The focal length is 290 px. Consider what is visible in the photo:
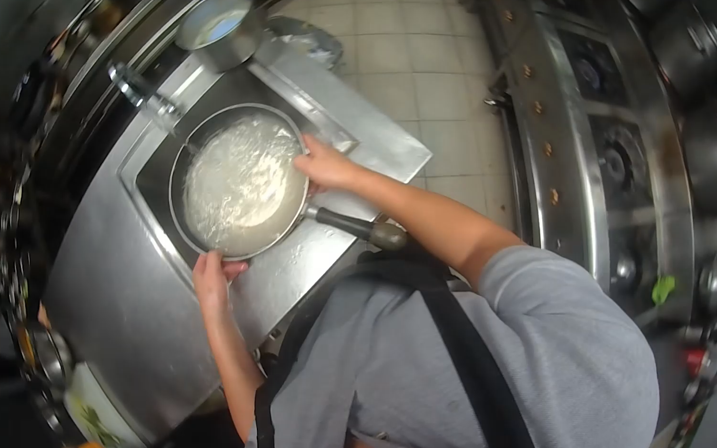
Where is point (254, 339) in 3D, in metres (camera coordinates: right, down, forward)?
(-0.204, 0.229, 0.522)

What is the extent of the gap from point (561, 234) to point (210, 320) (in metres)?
0.933

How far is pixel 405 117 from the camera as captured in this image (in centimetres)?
143.9

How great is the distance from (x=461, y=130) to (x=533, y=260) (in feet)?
4.410

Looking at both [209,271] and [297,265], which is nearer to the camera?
[209,271]

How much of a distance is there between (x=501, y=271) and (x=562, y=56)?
90.3 centimetres

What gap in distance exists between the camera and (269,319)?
51.8 centimetres

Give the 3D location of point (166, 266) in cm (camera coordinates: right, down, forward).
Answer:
(-42.3, 10.2, 54.1)

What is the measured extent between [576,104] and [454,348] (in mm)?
874

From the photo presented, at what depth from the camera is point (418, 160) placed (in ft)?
1.781

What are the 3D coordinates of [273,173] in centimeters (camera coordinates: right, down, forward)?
(-16.2, -9.4, 53.5)

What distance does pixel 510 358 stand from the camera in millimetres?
152

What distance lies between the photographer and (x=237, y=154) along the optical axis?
1.768 feet

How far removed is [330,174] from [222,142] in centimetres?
27.3

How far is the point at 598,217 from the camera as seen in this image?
24.51 inches

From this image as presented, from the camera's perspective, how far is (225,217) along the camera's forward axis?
20.52 inches

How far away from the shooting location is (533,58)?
31.07 inches

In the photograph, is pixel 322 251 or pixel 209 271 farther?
pixel 322 251

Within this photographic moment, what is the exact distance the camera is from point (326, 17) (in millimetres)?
1510

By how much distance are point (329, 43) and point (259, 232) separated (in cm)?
84.0
